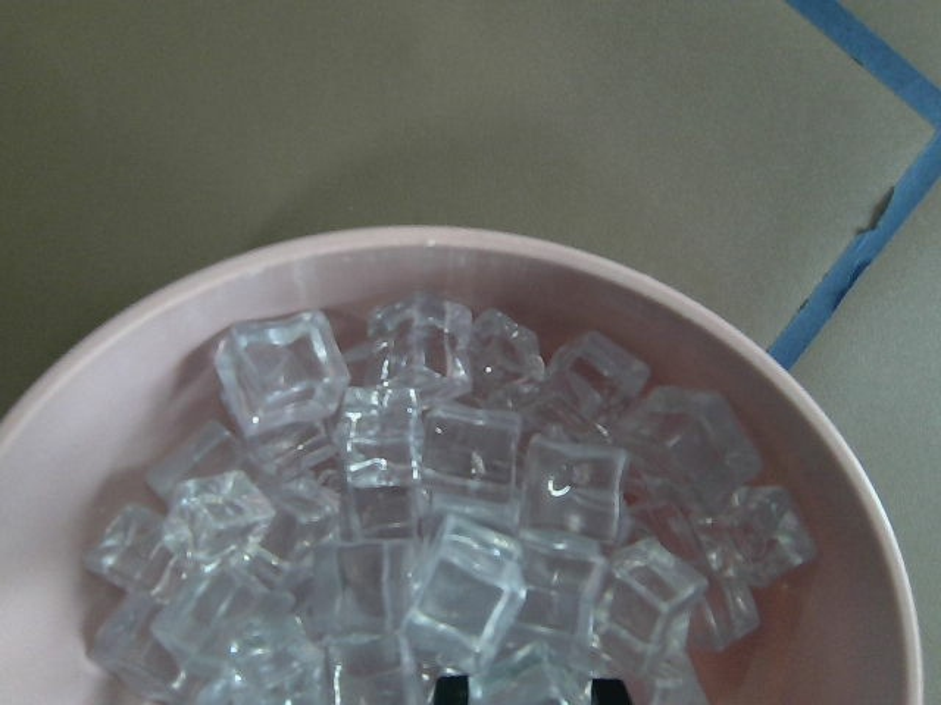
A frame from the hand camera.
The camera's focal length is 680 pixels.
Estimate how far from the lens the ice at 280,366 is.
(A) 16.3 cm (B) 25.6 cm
A
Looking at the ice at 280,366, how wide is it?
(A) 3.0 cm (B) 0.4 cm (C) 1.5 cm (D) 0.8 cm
A
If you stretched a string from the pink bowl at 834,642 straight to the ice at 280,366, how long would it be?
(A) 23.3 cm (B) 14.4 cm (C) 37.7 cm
B
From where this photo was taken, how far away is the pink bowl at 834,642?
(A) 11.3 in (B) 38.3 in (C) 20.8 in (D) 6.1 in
D
